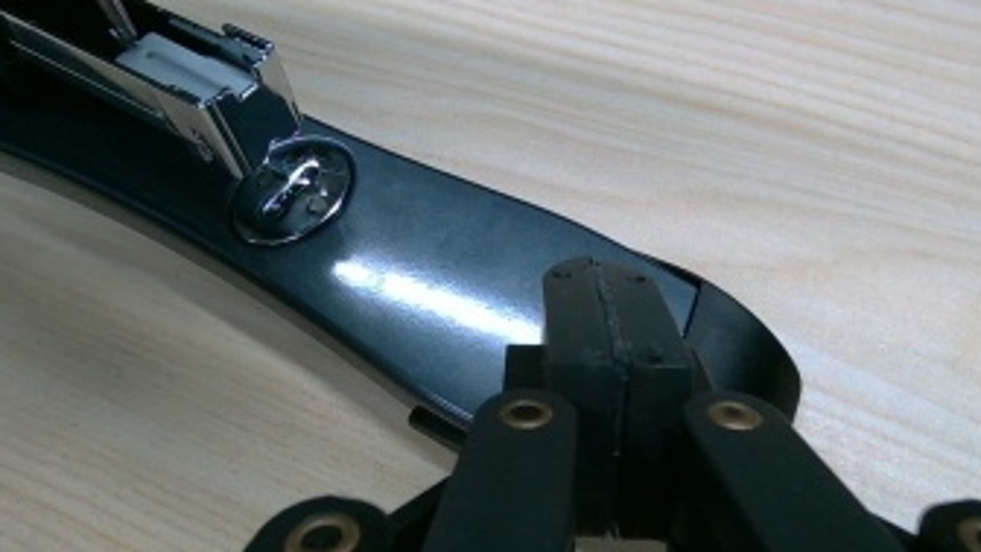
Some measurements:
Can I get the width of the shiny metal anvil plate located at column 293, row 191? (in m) 0.017
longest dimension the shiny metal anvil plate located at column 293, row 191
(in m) 0.026
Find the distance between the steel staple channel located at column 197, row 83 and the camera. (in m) 0.113
